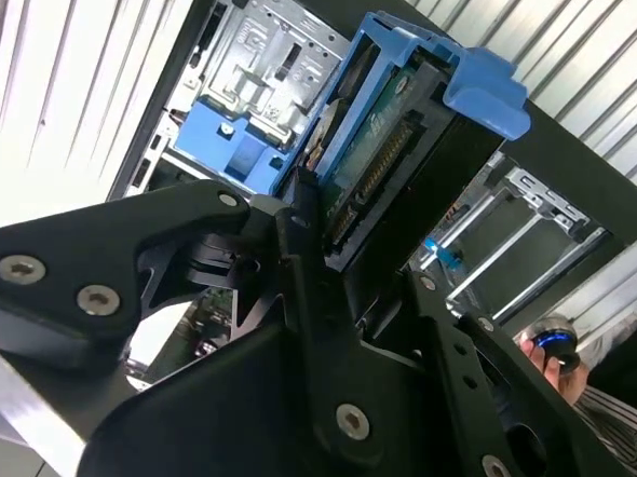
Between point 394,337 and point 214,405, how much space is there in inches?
2.50

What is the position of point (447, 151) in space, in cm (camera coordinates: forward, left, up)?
(10.7, -3.2, 2.2)

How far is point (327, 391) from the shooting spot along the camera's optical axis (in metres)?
0.067

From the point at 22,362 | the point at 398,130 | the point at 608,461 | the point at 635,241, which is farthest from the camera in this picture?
the point at 635,241

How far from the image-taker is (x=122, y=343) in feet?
0.214

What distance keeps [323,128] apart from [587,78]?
0.398 metres

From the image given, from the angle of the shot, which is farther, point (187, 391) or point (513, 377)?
point (513, 377)

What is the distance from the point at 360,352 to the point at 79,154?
1.707 ft

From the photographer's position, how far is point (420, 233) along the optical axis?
0.117 meters

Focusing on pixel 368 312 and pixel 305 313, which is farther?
pixel 368 312

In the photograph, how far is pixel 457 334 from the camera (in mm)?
100

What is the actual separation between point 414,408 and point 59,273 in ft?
0.217

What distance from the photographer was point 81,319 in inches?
2.46

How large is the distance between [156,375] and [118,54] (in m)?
0.340

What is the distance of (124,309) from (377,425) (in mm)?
44

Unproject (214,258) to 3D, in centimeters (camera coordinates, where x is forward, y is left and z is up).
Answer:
(10.7, 2.6, -0.5)

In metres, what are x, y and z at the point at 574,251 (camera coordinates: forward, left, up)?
(0.346, -0.207, -0.011)

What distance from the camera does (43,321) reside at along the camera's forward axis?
2.36 inches

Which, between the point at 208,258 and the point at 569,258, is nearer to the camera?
the point at 208,258

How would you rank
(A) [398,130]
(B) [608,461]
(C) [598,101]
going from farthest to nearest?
(C) [598,101]
(A) [398,130]
(B) [608,461]

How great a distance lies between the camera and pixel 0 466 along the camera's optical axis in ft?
4.360

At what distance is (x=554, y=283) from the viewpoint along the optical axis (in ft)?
1.172

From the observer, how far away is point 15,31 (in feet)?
1.389
